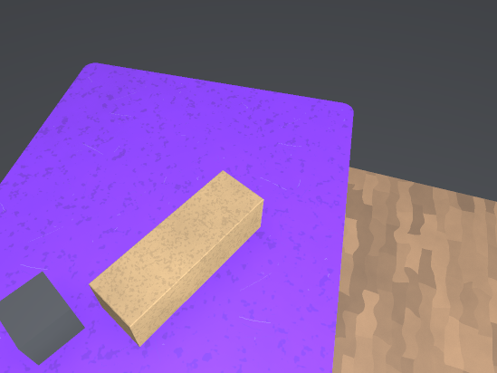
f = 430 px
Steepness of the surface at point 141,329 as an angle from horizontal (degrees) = 90
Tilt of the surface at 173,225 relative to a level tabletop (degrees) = 0
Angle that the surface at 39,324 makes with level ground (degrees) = 1
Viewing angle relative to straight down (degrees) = 37
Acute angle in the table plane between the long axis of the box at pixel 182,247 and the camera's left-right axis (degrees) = 50
